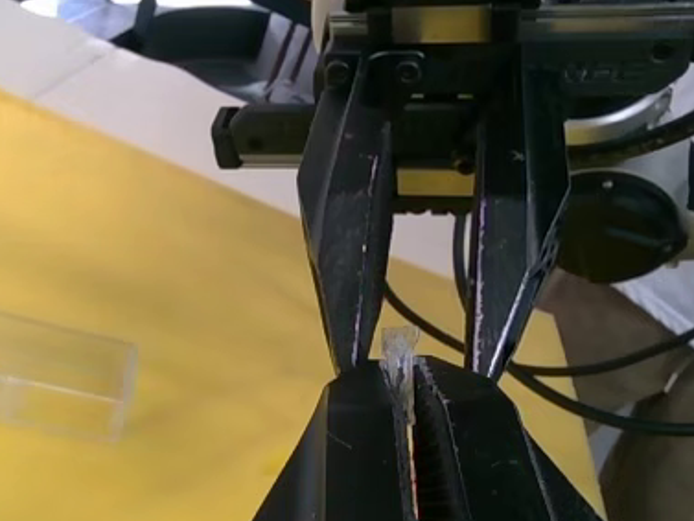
1. For the log: distance between the surface at (494,372) and the surface at (273,509)? Reply in plain English.
Around 5.3cm.
2. How far is the surface at (37,389) from me, looking through this camera? Reply in plain English.
I'd say 27.7cm.
3. Give the depth of the surface at (518,208) relative to the camera. Reply in plain English.
12.0cm, roughly.
